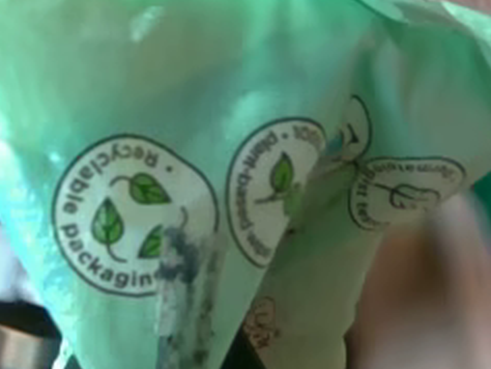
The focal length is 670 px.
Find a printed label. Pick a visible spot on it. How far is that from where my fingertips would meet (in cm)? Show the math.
Where the fingertips would meet: at (168, 342), depth ≈ 9.5 cm
Printed label: at (131, 189), depth ≈ 6.7 cm
Ahead = object depth − fingertip depth = 6.7 − 9.5 = -2.8 cm
Right of the fingertips ≈ -0.4 cm
Down from the fingertips ≈ -2.5 cm
Total distance = √(ahead² + right² + down²) = √((-2.8)² + (-0.4)² + (-2.5)²) = 3.8 cm
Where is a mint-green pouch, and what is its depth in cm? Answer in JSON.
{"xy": [220, 108], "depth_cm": 7.1}
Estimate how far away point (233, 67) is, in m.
0.073
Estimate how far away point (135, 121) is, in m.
0.069
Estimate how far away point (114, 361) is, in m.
0.065
